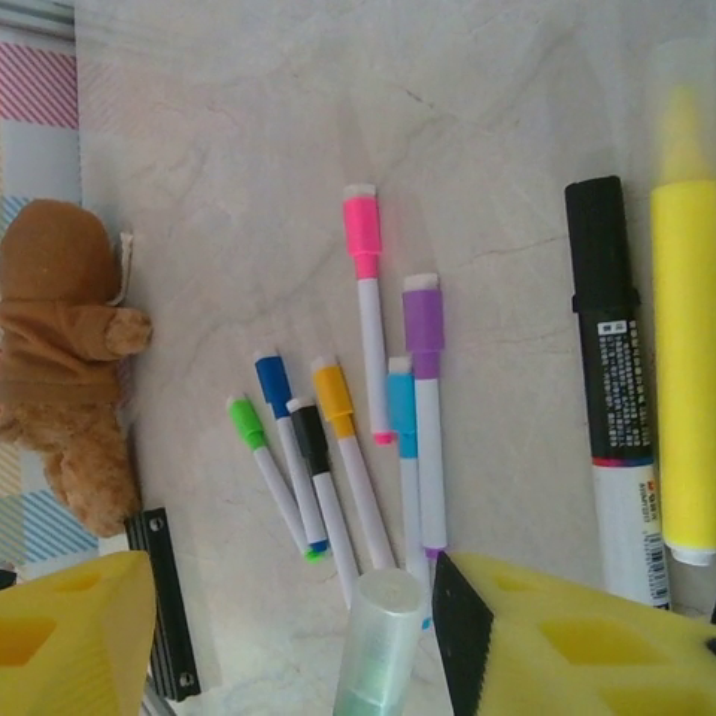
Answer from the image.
Is it more than 10 cm in a straight line from the gripper's fingertips to the black marker near (604, 343)?
[1] No [2] Yes
2
If the robot's other arm moved the yellow highlighter near (691, 360) into line with this gripper, toward which side of the image would it move it?
[1] right [2] left
2
Would the gripper's fingertips be short of the yellow highlighter near (691, 360) after a 10 cm push forward?
[1] Yes [2] No
2
